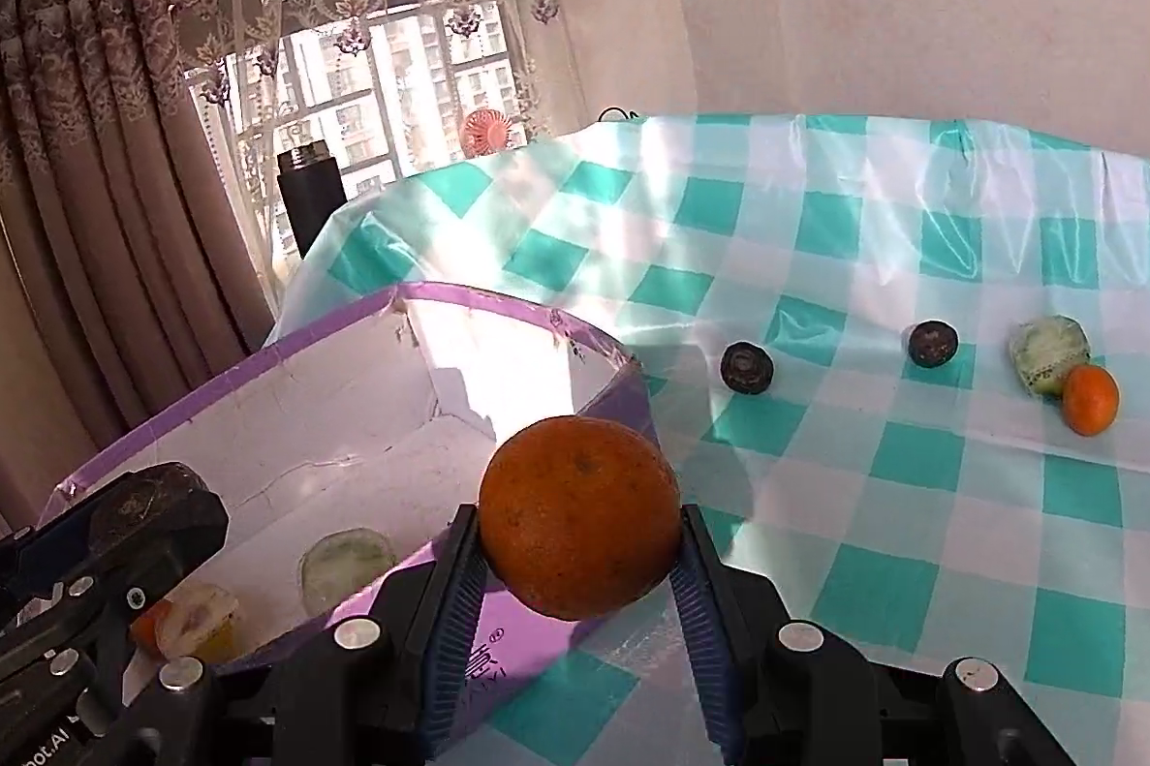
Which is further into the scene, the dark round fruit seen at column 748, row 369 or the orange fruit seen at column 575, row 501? the dark round fruit
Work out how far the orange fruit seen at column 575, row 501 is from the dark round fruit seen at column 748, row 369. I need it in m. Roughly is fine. 0.33 m
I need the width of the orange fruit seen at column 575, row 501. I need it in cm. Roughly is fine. 4 cm
